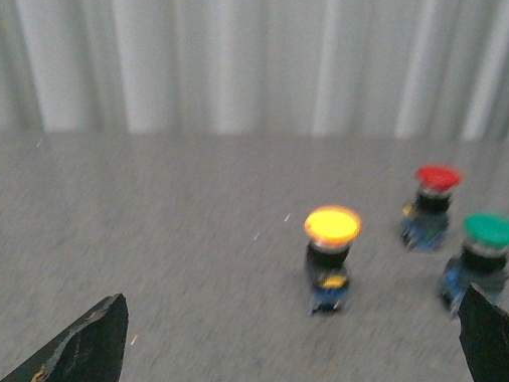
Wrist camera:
distance gripper fingertips→the round yellow cap in mm? 191 mm
Find the left/right offset of the red-capped button relative to the tips of the gripper. Measure in mm. Right 160 mm
What's the approach-axis offset to the red-capped button from the fingertips in mm? 250 mm
